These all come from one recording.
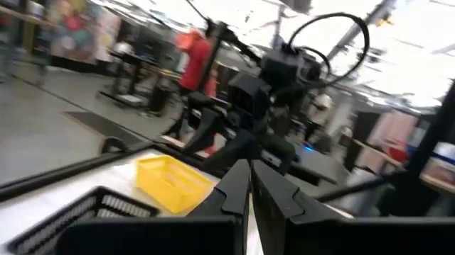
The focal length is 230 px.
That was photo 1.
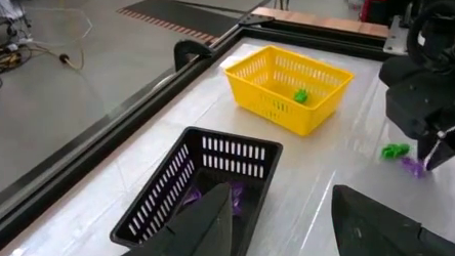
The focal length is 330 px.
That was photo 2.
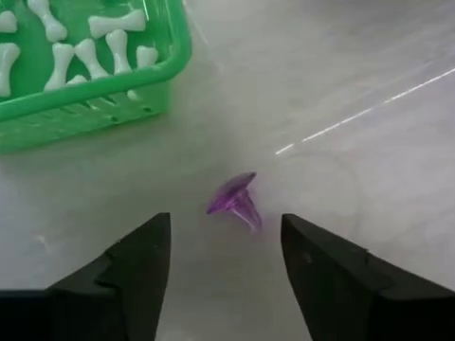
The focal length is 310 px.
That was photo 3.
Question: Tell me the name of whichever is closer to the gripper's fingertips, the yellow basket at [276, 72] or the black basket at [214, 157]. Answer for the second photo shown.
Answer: black basket

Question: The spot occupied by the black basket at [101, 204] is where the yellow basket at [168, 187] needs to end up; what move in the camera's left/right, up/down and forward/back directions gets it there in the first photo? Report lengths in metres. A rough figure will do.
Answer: left: 0.08, then down: 0.01, then back: 0.09

